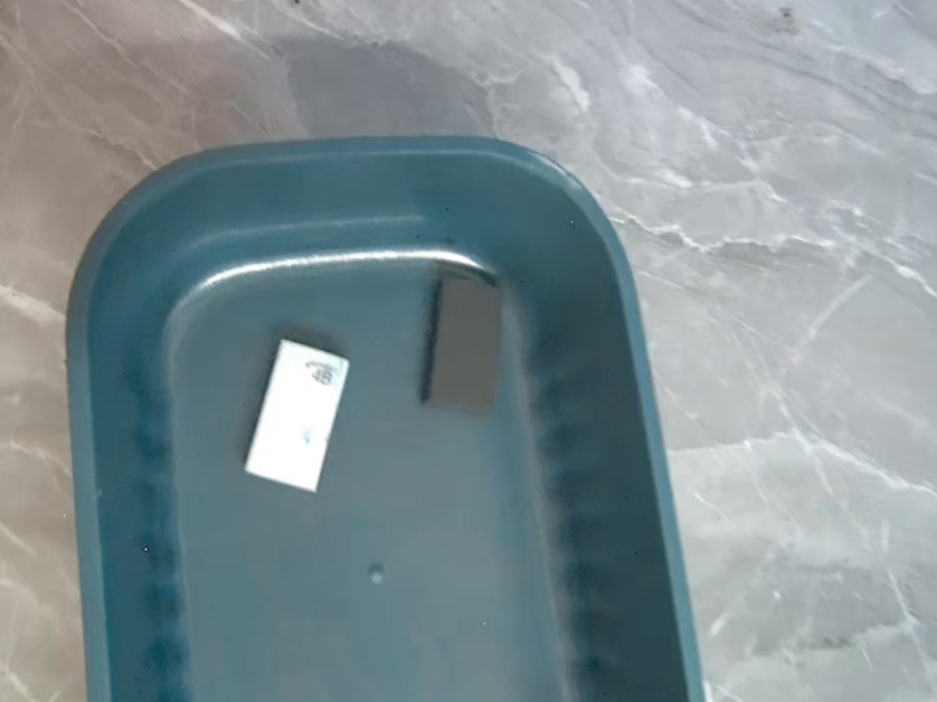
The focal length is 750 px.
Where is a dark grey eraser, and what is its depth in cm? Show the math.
Location: (469, 300)
Edge pixels: (459, 407), (475, 272)
Apparent size = √((475 - 459)² + (407 - 272)²) = 136 px
Actual size ≈ 4.7 cm
Distance from the camera = focal length × actual size / apparent size = 750 × 4.7 / 136 = 25.9 cm
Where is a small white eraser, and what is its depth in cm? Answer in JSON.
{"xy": [290, 444], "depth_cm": 25.4}
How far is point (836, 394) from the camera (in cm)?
32.1
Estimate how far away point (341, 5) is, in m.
0.296
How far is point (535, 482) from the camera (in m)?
0.279
